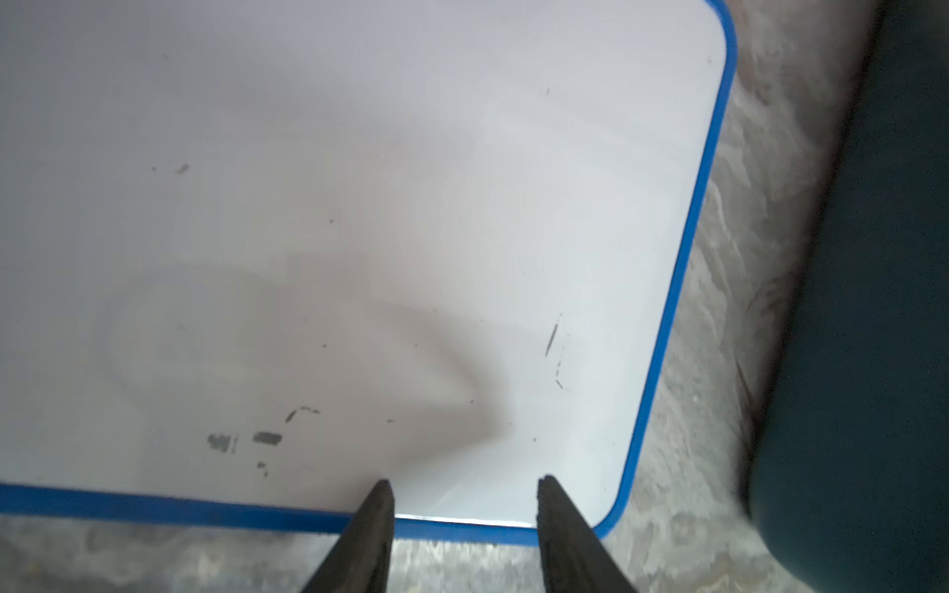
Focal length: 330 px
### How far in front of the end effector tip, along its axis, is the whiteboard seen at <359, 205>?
about 3.1 cm

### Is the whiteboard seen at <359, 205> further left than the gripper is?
yep

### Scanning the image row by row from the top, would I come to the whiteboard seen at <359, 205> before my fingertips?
yep

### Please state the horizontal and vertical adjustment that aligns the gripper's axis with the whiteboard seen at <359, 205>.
3.0 cm to the left, then 6.9 cm up

